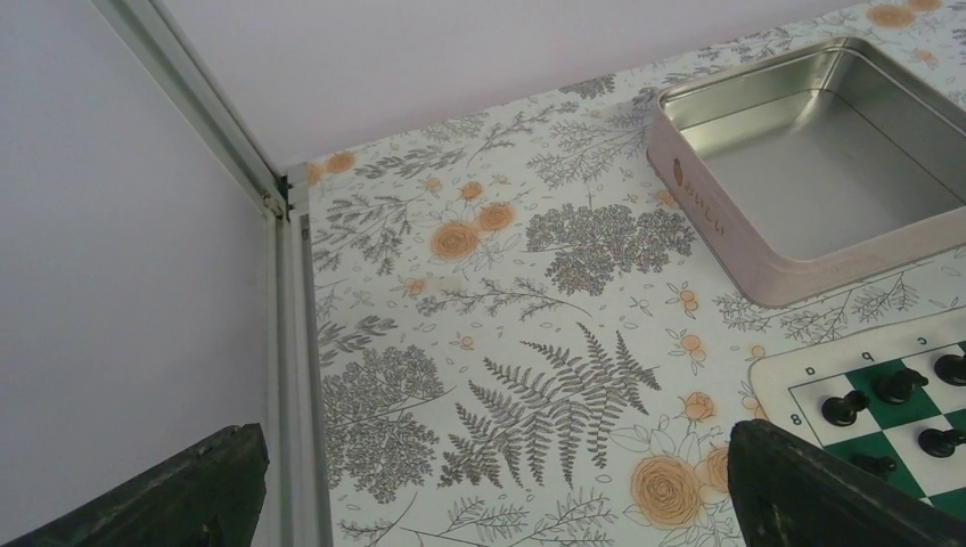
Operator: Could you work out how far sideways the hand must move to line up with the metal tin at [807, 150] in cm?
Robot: 26.5 to the right
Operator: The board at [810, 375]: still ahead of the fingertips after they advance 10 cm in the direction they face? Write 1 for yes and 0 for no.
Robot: 1
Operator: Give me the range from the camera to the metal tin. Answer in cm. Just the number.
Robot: 41.2
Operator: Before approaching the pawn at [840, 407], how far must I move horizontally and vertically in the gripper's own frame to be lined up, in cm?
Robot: 20.7 to the right, 12.4 down
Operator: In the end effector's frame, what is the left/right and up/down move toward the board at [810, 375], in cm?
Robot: 20.4 to the right, 12.0 down
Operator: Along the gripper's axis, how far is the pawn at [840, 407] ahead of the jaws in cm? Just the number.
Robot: 16.0
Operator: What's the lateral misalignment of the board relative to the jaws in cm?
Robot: 20.4 to the right
